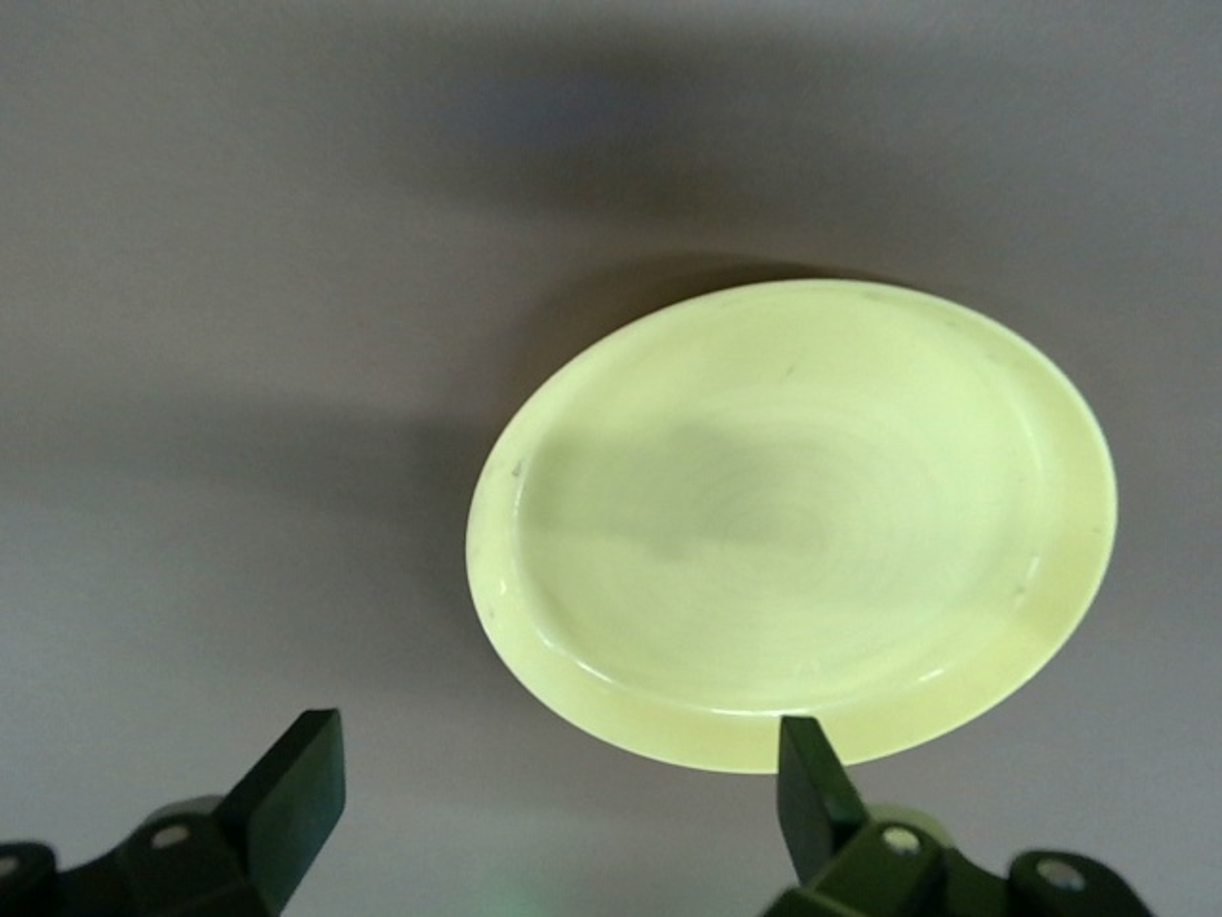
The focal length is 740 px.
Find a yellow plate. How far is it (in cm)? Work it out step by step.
Position in the image: (825, 497)
Endpoints: (468, 526), (1114, 526)
Size in pixels = 1114 - 468 = 646 px
True size ≈ 18.2 cm
Depth = focal length × true size / size in pixels = 740 × 18.2 / 646 = 20.8 cm
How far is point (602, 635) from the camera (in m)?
0.253
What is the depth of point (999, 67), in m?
0.161
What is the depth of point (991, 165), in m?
0.172
